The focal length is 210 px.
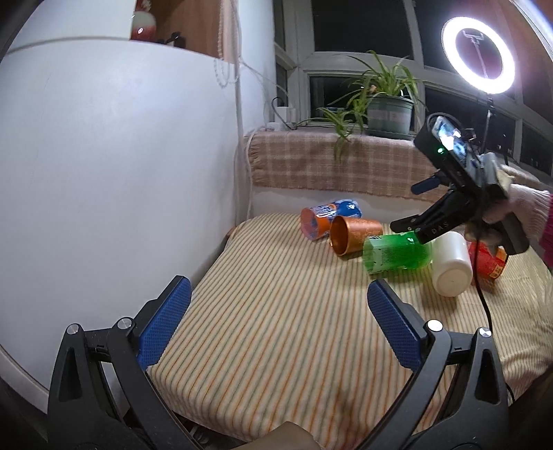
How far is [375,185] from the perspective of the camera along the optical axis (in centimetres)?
45.2

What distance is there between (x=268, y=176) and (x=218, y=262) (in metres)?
0.25

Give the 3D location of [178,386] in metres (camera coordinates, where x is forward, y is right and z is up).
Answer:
(0.159, -0.107, -0.182)

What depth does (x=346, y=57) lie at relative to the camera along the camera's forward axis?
0.87 m

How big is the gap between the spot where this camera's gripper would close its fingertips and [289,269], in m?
0.22

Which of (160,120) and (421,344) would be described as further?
(160,120)

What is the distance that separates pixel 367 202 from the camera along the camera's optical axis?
478mm

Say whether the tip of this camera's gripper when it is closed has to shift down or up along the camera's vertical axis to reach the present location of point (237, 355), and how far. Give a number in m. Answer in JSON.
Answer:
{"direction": "down", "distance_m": 0.119}

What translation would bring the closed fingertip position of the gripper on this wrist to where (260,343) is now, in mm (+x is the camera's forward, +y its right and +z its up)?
(87, -19, -110)

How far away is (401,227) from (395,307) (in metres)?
0.20

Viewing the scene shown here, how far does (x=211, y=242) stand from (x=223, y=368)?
0.977 feet

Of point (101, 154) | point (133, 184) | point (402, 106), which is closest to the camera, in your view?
point (101, 154)

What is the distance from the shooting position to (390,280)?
29.5 centimetres

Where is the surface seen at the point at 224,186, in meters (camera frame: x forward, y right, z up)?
(0.471, -0.121, 0.075)

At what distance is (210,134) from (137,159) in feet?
0.62

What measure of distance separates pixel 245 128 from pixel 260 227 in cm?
25.5

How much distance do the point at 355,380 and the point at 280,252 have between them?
0.840 ft

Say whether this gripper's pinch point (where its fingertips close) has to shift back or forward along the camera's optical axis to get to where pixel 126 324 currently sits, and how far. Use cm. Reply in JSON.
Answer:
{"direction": "back", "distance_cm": 6.8}

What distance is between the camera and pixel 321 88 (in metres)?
1.03

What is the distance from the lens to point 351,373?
172 millimetres

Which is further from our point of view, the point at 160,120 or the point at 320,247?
the point at 320,247

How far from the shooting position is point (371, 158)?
16.98 inches

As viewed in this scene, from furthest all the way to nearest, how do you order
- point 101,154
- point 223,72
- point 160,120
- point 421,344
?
1. point 223,72
2. point 160,120
3. point 101,154
4. point 421,344

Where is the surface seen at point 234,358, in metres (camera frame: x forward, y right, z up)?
(0.198, -0.048, -0.155)

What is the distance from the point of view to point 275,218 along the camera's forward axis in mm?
511

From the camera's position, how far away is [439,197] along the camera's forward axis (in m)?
0.41

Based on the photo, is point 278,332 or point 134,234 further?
point 134,234
